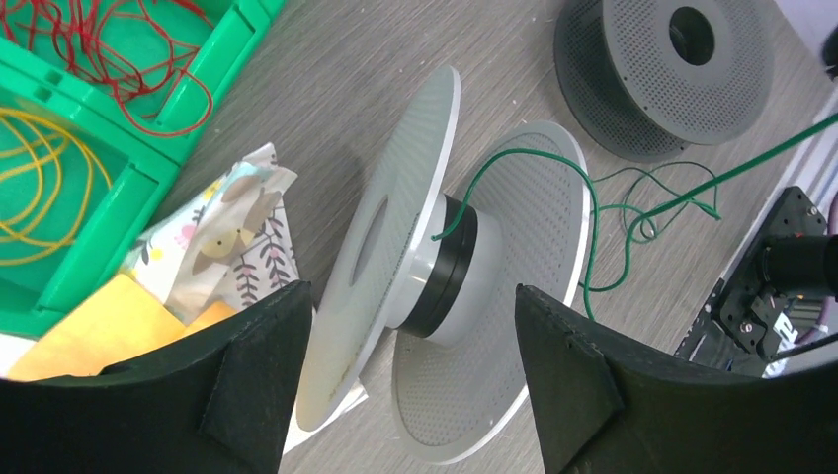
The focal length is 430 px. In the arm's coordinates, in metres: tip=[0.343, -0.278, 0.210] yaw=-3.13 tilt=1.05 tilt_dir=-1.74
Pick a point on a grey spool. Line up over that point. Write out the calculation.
Grey spool: pixel (664, 61)
Going straight down, the gripper lands at: (342, 297)
Offset right in the image ≈ 0.258 m
Offset up in the image ≈ 0.199 m
Image right, in the arm's axes = (cos(yaw), sin(yaw)) = (cos(-3.13), sin(-3.13)) = (-1.000, -0.012)
Image up, in the arm's axes = (-sin(yaw), cos(yaw)) = (0.012, -1.000)
Move = offset right × image right + offset up × image up = 0.258 × (-1.000, -0.012) + 0.199 × (0.012, -1.000) = (-0.256, -0.202) m
New position = tip + move = (0.343, -0.278) + (-0.256, -0.202) = (0.087, -0.480) m
Length of the move = √((-0.256)² + (-0.202)²) = 0.326 m
Lined up already (within 0.02 m)? 0.326 ≥ 0.02, so no
